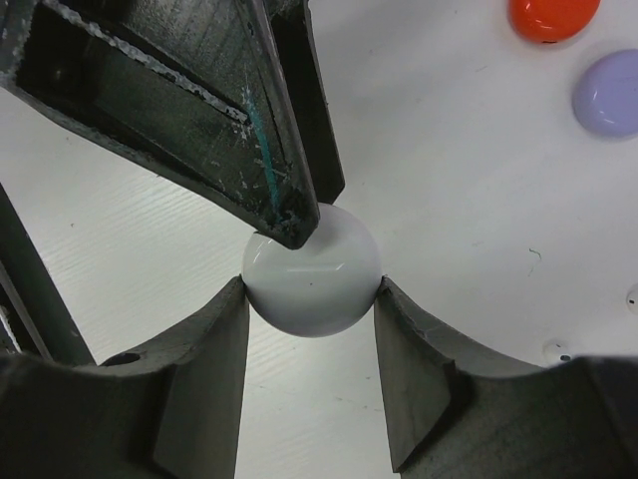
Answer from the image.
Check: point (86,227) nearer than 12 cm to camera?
no
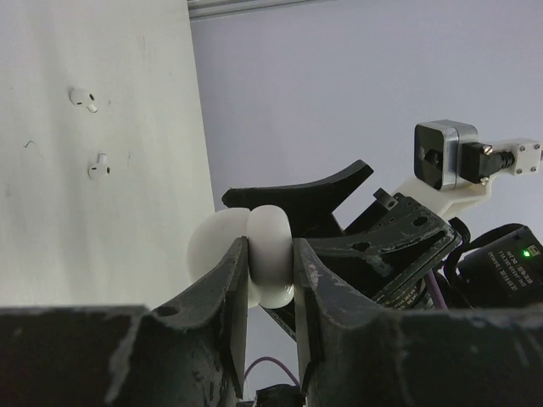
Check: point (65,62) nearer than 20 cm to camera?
no
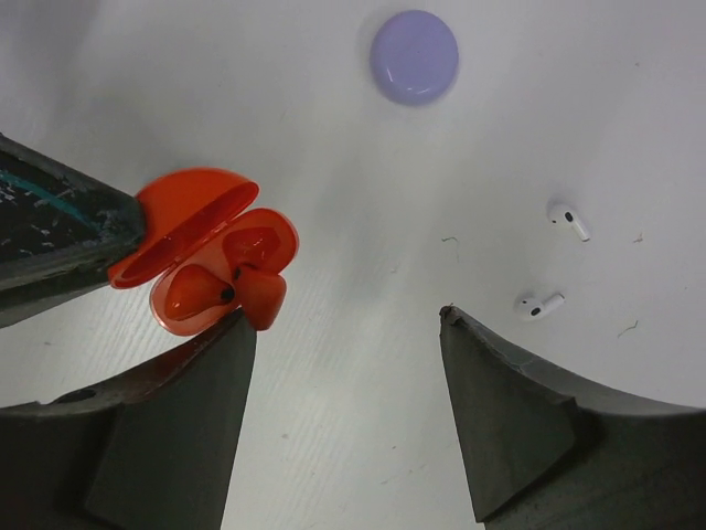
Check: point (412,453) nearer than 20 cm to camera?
no
